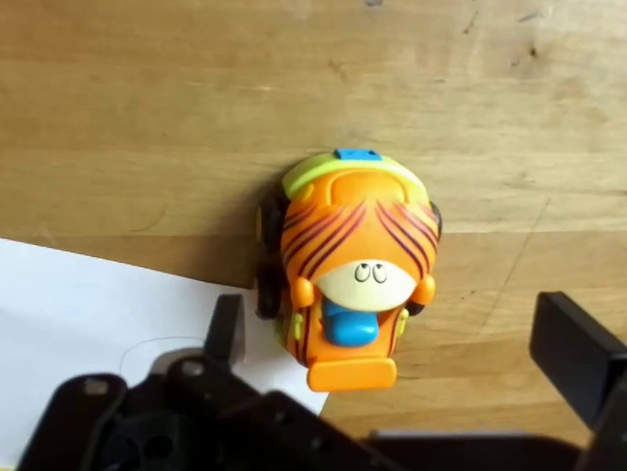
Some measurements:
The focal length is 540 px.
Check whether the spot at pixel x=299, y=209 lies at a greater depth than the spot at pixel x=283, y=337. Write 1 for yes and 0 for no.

0

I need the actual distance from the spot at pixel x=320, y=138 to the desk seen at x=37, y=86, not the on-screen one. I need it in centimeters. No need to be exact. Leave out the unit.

14

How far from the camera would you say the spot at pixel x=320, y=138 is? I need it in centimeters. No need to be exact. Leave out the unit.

28

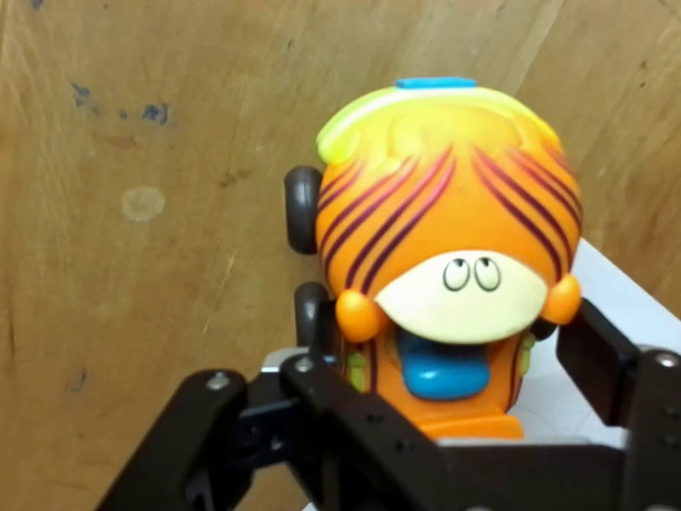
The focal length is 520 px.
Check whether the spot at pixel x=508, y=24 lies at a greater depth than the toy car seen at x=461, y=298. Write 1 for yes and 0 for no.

1

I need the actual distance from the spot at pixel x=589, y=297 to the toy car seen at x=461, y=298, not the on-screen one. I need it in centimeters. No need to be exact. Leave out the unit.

15

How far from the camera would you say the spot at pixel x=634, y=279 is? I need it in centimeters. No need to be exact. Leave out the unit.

25

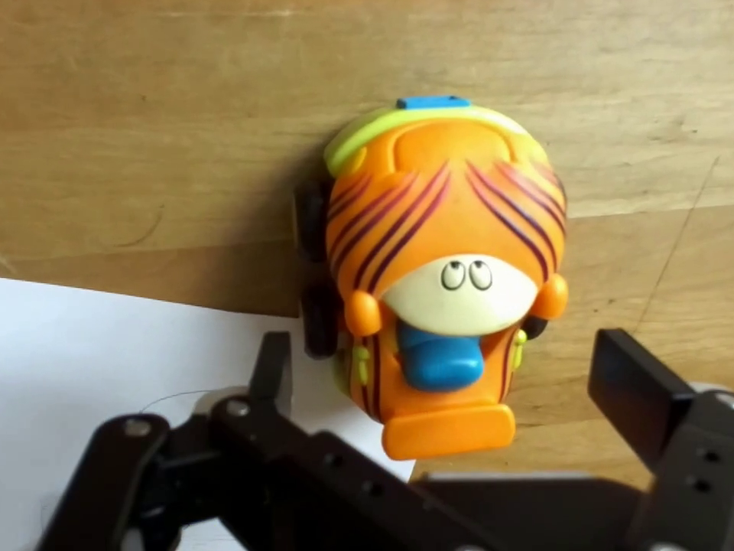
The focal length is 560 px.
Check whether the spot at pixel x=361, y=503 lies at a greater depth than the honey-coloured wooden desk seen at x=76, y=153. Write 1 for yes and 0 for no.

0

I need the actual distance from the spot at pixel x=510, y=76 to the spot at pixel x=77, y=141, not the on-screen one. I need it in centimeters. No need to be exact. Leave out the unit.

15

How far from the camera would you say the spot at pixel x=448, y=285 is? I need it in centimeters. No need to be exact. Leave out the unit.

16

